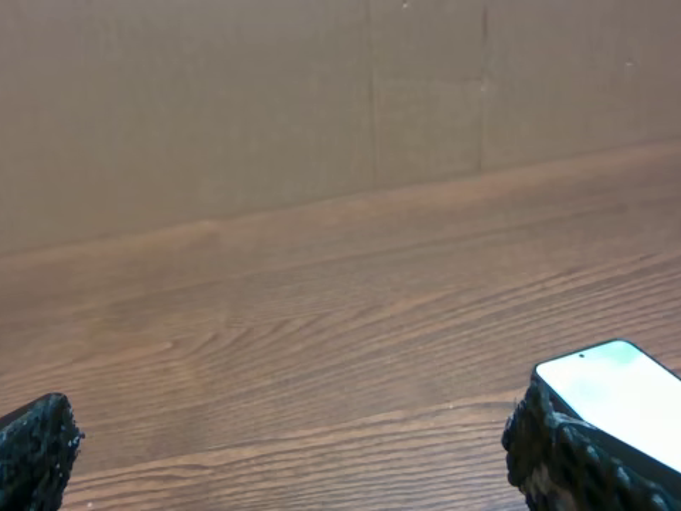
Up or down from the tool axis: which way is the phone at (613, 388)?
down

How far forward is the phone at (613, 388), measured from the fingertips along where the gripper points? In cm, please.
15.0 centimetres

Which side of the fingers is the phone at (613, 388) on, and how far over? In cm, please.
right: 19.6 centimetres

